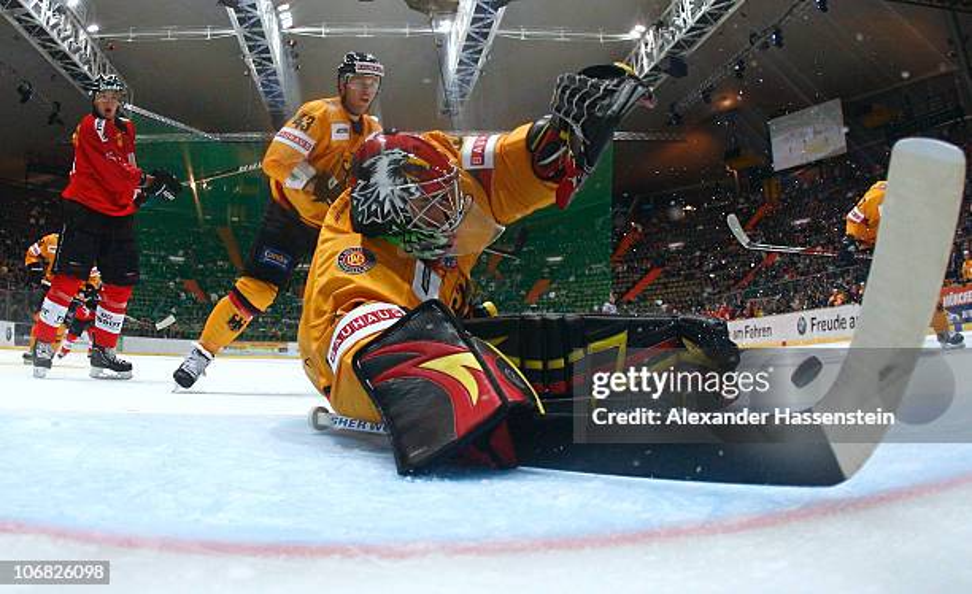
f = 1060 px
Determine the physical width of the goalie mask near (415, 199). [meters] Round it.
About 0.20 m.

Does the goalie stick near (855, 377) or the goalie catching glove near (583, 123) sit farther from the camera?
The goalie catching glove.

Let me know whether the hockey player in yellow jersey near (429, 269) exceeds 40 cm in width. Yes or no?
Yes.

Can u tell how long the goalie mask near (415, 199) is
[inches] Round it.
About 12 in.

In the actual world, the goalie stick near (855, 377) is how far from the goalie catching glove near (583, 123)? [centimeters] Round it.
About 82 cm.

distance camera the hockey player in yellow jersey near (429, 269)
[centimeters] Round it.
About 220 cm.

